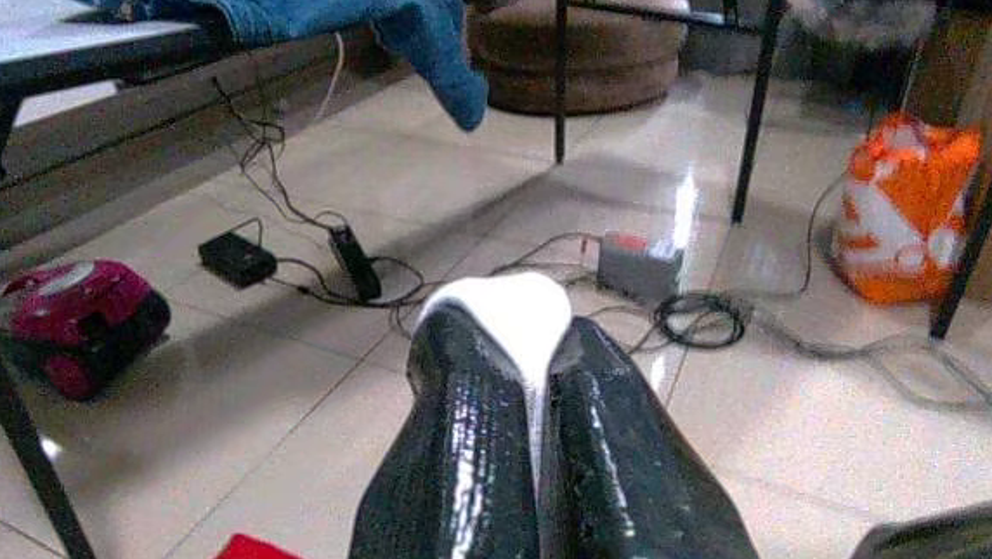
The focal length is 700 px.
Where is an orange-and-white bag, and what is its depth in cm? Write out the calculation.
Pixel: (888, 210)
Edges: (886, 304), (918, 120)
Size in the image = √((918 - 886)² + (304 - 120)²) = 187 px
Actual size ≈ 34.3 cm
Distance from the camera = focal length × actual size / size in the image = 700 × 34.3 / 187 = 128.4 cm
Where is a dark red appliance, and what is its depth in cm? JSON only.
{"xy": [77, 323], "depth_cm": 112.5}
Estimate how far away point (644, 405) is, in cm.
7.6
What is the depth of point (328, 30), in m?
0.63
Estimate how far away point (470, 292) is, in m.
0.10
